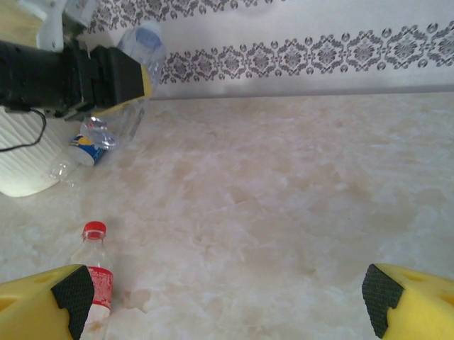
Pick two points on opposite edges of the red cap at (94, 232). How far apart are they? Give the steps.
Real size ≈ 2.5 cm
Edges: (94, 221), (94, 239)
Size in pixels = 239 - 221 = 18 px
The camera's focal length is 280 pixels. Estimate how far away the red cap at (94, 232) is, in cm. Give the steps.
Distance from the camera = focal length · real size / size in pixels = 280 · 2.5 / 18 = 38.9 cm
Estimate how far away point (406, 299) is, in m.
0.073
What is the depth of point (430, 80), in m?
0.465
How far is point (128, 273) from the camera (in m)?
0.381
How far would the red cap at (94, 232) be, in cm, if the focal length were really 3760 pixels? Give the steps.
Distance from the camera = focal length · real size / size in pixels = 3760 · 2.5 / 18 = 522.2 cm
